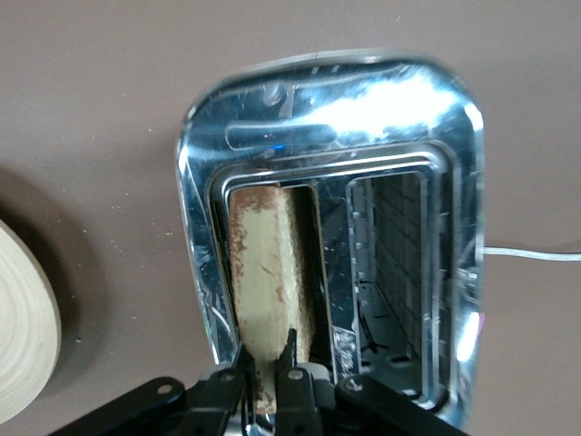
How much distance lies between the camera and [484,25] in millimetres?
310

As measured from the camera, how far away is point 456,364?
201mm

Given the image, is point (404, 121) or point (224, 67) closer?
point (404, 121)

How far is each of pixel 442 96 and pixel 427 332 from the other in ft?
0.428

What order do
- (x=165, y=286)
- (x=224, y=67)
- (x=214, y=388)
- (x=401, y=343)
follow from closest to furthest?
(x=214, y=388), (x=401, y=343), (x=224, y=67), (x=165, y=286)

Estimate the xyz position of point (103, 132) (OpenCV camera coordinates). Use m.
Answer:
(-0.178, -0.082, 0.329)

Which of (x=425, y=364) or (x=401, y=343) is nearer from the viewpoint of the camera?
(x=425, y=364)

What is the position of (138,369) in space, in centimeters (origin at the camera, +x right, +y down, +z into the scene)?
(-18.1, 17.6, 41.0)

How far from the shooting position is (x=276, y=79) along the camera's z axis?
6.07 inches

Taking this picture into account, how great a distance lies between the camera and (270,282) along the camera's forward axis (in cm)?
14.0

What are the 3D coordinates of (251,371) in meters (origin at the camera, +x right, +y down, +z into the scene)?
(-0.015, 0.056, 0.129)

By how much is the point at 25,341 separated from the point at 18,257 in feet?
0.339

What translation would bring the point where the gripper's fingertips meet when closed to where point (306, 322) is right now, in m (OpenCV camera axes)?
(0.018, -0.007, 0.017)

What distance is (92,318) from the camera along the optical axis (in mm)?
389

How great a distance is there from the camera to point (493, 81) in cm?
32.4

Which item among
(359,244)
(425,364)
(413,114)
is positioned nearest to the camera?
(413,114)

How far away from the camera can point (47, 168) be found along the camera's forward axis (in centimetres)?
33.8

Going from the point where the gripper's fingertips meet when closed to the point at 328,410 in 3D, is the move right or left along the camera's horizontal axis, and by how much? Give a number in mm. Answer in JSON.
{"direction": "right", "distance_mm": 22}

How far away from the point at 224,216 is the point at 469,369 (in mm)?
165

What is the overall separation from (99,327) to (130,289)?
63mm

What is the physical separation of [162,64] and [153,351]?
309 millimetres

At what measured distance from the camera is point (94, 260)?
14.47 inches

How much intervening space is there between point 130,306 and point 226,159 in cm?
29.5

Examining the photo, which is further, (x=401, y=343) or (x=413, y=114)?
(x=401, y=343)

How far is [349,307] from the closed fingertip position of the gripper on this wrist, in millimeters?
49

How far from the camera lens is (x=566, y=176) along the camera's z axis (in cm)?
35.3

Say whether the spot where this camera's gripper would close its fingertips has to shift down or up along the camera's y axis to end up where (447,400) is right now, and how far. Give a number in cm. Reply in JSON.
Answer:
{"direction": "down", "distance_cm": 4.9}
